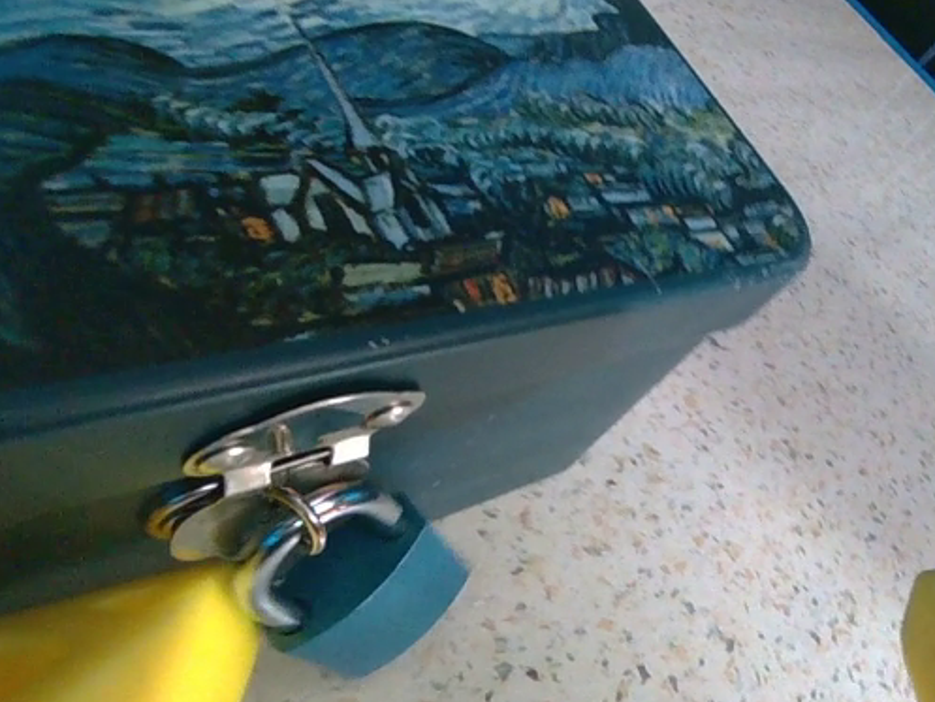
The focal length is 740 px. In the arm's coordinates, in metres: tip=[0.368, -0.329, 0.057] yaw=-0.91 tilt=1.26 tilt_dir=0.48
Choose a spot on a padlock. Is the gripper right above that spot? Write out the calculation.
Padlock: at (365, 590)
Where the gripper would land: (447, 698)
Error right in the picture ≈ -0.025 m
Error up in the picture ≈ 0.000 m
Picture right, in the arm's axes = (cos(yaw), sin(yaw)) = (cos(-0.91), sin(-0.91)) = (0.614, -0.790)
Picture up, in the arm's axes = (-sin(yaw), cos(yaw)) = (0.790, 0.614)
Move = error right × picture right + error up × picture up = -0.025 × (0.614, -0.790) + 0.000 × (0.790, 0.614) = (-0.015, 0.020) m
Target = tip + move = (0.368, -0.329) + (-0.015, 0.020) = (0.353, -0.309) m
Length of the move = √((-0.015)² + 0.020²) = 0.025 m
Lined up (within 0.02 m)? 0.025 ≥ 0.02, so no
